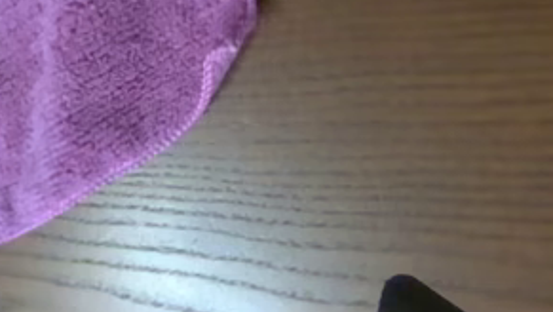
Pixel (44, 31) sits 216 mm from the camera.
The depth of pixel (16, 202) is 236 mm.
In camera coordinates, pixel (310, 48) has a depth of 203 mm.
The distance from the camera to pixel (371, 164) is 210 mm.
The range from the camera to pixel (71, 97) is 222 mm.
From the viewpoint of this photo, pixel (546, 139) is 199 mm away.
